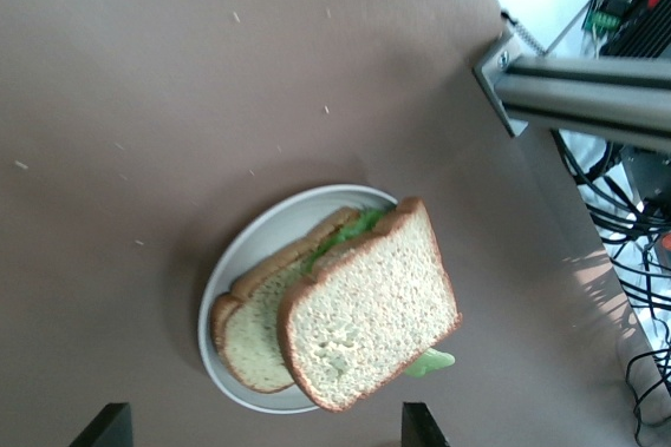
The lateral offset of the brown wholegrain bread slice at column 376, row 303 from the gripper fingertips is 67 millimetres right.
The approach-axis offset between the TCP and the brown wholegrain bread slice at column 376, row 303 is 164 millimetres.
